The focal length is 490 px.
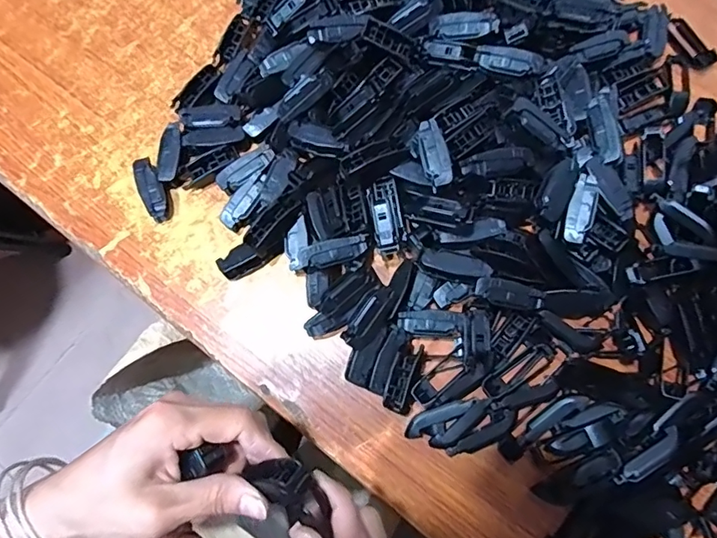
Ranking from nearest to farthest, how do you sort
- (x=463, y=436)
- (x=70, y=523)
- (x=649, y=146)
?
(x=70, y=523), (x=463, y=436), (x=649, y=146)

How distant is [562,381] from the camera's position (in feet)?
1.103

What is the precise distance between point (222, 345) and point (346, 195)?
0.477ft

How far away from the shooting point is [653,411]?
32.4 cm

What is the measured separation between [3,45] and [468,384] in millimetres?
473

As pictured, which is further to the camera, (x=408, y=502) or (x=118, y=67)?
(x=118, y=67)

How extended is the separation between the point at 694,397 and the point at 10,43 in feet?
1.978

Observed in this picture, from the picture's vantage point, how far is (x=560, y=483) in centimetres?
32.7

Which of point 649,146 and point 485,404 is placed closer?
point 485,404

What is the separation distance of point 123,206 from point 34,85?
0.138m

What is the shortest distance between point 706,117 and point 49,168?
52.6 cm

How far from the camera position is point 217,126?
390 millimetres

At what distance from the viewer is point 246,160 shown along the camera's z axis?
38.3cm

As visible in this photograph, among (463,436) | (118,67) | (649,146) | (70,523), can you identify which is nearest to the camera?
(70,523)

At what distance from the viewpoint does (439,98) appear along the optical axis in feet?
1.182

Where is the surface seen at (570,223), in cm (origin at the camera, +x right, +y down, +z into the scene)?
(14.5, -3.1, 33.5)

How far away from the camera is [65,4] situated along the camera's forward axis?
432 mm

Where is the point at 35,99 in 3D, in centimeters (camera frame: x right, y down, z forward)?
(-26.9, -14.1, 41.5)

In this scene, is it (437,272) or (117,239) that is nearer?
(437,272)

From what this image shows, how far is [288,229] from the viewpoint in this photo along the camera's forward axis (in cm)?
36.8

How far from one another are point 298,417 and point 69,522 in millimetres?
156

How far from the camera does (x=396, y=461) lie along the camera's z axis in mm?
345

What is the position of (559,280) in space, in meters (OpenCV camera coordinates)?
(0.142, 0.008, 0.345)
